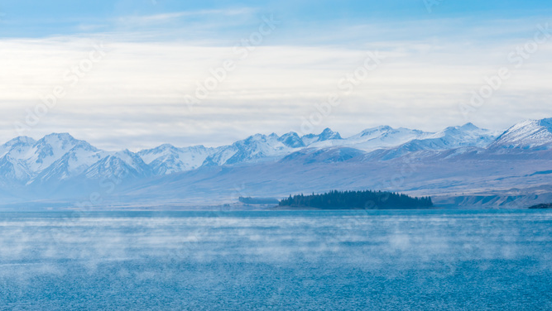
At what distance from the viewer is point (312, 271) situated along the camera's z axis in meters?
51.2

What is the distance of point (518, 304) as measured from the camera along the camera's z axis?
3300 cm

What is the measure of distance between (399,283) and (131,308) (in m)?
17.5

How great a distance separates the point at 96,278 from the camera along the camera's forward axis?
154 ft

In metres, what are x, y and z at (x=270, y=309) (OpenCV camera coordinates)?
(-0.26, 6.89, 32.08)

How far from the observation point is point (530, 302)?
33.8 meters

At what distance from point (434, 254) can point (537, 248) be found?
13633 millimetres

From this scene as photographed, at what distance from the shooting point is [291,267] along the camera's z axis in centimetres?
5515

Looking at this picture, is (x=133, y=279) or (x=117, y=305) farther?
(x=133, y=279)

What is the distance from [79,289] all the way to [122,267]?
15186 millimetres

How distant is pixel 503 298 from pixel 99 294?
2074 centimetres

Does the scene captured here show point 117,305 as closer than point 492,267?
Yes

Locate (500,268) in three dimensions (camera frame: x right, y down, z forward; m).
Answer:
(16.45, 8.30, 52.83)

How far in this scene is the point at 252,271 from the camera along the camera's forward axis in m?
51.4

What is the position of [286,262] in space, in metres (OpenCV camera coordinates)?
(0.89, 8.93, 60.05)

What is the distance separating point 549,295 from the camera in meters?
36.4

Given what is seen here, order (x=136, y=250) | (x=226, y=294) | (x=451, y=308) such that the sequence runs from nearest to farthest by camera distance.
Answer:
(x=451, y=308) < (x=226, y=294) < (x=136, y=250)

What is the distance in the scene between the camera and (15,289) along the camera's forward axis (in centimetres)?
4132

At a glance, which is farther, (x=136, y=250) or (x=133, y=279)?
(x=136, y=250)

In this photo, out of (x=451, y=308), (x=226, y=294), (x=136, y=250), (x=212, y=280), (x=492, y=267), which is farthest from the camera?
(x=136, y=250)

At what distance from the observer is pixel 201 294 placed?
124 ft

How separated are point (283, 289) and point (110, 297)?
31.6 feet

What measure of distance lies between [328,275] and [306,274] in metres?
1.58
